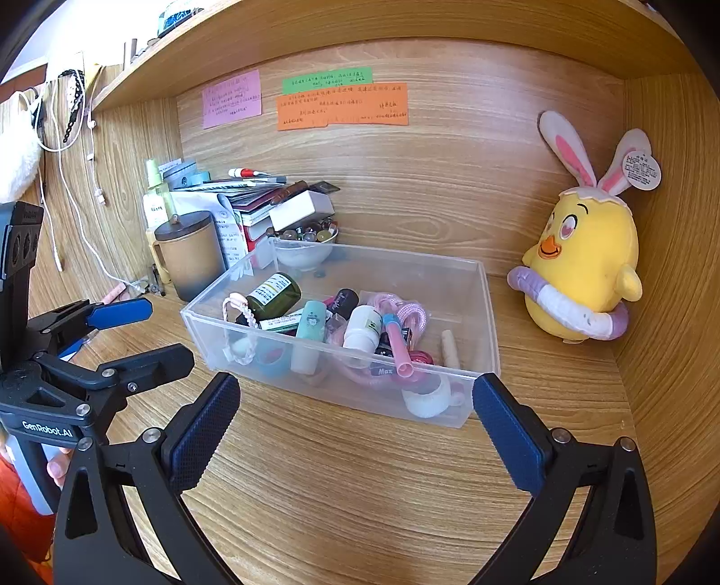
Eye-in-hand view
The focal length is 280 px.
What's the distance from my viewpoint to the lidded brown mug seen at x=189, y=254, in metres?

0.321 metres

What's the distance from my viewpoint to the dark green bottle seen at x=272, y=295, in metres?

0.280 metres

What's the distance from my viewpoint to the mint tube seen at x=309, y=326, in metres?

0.252 metres

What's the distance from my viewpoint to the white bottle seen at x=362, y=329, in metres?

0.221 metres

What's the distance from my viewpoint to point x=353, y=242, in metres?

0.448 metres

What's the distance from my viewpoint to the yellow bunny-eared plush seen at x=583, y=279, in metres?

0.201 metres

